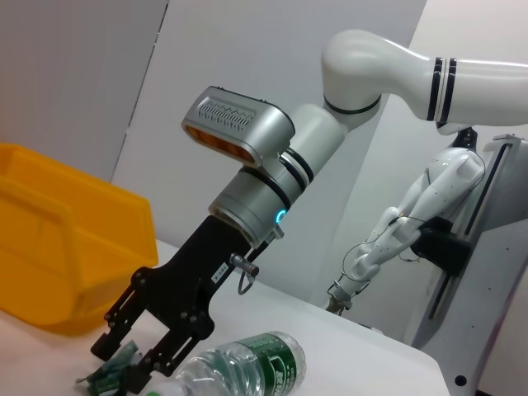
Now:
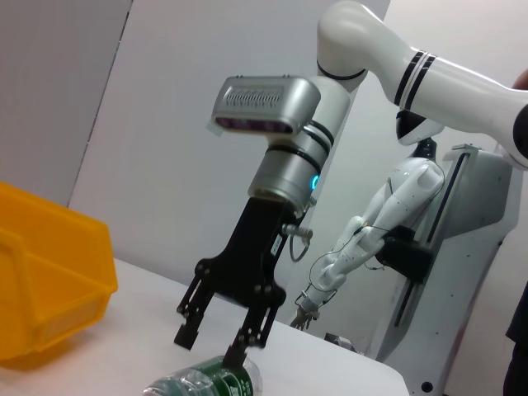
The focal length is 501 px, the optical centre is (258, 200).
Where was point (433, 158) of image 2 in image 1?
[473, 148]
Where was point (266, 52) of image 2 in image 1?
[306, 35]
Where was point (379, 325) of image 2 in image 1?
[412, 317]
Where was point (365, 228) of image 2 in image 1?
[400, 218]
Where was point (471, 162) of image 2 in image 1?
[513, 152]
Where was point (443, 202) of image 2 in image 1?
[483, 193]
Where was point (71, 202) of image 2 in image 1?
[112, 182]
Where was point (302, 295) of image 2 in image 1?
[334, 285]
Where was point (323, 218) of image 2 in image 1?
[358, 208]
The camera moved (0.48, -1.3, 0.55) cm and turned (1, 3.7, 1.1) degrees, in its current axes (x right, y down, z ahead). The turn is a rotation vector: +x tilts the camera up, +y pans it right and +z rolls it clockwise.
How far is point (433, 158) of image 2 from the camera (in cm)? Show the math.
In image 1: (473, 148)
Lens distortion: small
With the camera's turn undone = (473, 148) rotated by (-1, -3.7, -1.1) degrees = (434, 154)
Disparity in y = 154 - 158 = -4 px, too small to triangulate
Depth ≈ 212.2 cm
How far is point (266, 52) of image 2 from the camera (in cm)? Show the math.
In image 1: (306, 35)
Lens distortion: small
With the camera's turn undone = (306, 35) rotated by (-1, -3.7, -1.1) degrees = (270, 45)
Disparity in y = 45 - 52 = -7 px, too small to triangulate
Depth ≈ 81.7 cm
